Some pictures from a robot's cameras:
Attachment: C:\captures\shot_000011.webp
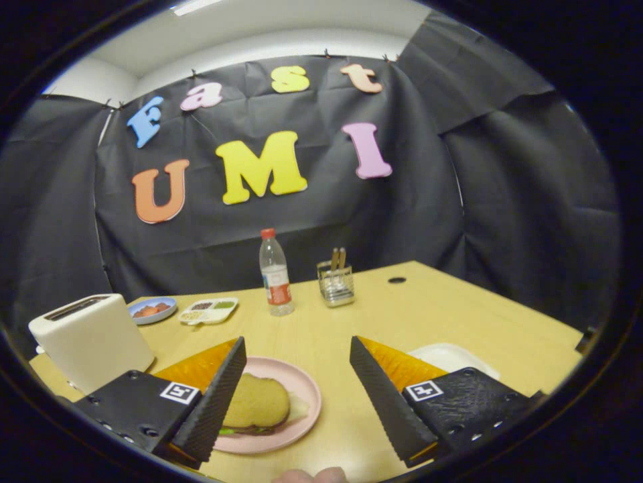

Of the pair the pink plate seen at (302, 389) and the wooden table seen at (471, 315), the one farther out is the wooden table.
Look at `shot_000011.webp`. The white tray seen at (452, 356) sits 8 inches from the camera.
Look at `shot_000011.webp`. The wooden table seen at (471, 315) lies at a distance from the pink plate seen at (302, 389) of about 13 inches.
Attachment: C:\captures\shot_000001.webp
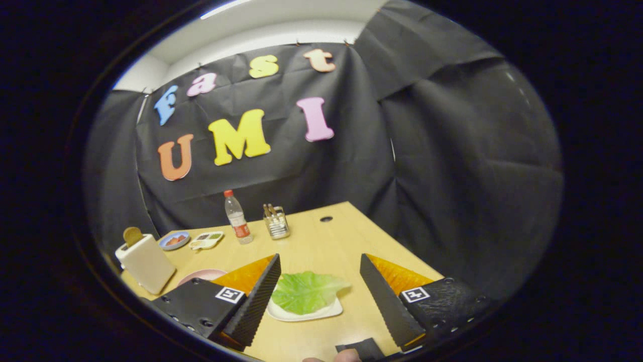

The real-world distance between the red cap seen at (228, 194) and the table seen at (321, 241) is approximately 15 inches.
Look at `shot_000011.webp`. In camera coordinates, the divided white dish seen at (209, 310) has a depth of 20 inches.
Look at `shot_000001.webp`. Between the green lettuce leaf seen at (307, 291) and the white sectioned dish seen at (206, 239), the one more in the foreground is the green lettuce leaf.
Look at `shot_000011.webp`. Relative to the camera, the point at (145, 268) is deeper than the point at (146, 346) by 19 inches.
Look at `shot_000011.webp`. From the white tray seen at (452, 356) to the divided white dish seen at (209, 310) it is 23 inches.
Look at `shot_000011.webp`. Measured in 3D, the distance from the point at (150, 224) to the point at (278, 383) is 37 inches.
